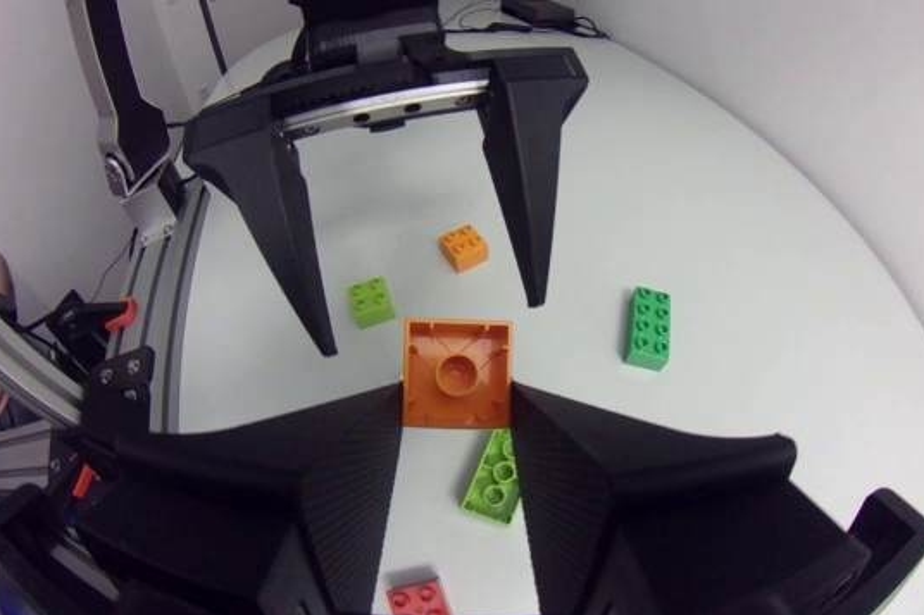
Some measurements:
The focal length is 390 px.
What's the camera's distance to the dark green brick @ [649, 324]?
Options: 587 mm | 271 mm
271 mm
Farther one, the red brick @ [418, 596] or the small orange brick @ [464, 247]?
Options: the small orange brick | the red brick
the small orange brick
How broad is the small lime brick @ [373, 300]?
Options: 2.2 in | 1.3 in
1.3 in
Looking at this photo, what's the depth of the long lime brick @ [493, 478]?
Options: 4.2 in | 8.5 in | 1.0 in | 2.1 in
8.5 in
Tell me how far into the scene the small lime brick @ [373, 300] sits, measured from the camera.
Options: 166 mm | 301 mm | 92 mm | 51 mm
301 mm
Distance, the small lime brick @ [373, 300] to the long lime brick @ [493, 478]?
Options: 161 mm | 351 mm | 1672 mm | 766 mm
161 mm
